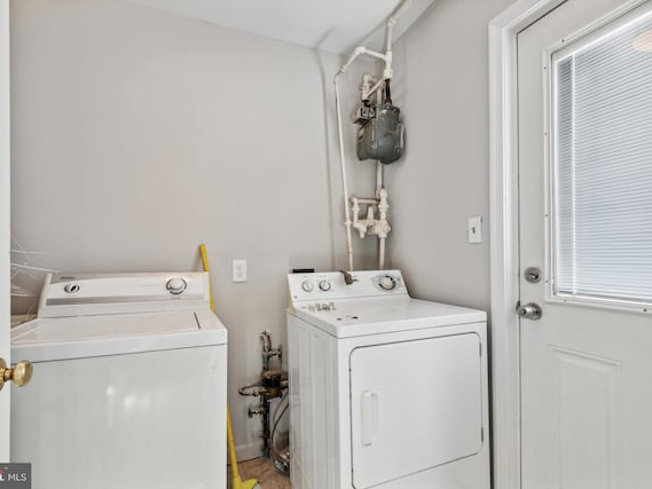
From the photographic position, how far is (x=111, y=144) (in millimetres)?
1695

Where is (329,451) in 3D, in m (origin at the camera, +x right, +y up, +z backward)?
(0.01, -0.77, -1.28)

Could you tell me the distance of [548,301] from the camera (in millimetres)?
1309

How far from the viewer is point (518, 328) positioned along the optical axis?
1433mm

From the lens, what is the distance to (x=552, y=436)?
1.29m

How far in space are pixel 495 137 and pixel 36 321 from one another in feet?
6.55

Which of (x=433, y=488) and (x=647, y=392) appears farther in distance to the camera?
(x=433, y=488)

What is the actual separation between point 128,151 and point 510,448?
2205mm

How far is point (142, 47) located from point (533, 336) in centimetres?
228

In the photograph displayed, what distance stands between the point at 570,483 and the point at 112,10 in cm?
285

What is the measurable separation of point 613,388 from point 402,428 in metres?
0.69

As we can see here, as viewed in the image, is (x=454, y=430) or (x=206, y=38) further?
(x=206, y=38)

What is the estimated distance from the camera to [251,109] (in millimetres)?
1985

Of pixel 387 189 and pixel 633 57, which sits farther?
pixel 387 189

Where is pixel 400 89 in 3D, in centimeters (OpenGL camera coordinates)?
(44, 92, -207)

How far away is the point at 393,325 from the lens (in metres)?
1.30

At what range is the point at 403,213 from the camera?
209 centimetres

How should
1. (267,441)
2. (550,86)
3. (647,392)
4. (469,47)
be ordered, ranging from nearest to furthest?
(647,392) → (550,86) → (469,47) → (267,441)

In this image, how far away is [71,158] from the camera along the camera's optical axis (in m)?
1.63

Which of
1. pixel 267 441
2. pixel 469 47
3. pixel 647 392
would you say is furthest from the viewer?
pixel 267 441

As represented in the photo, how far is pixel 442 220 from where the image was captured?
70.7 inches

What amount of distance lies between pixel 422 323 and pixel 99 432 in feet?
3.68

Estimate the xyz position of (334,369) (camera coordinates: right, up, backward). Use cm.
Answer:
(3, -45, -123)
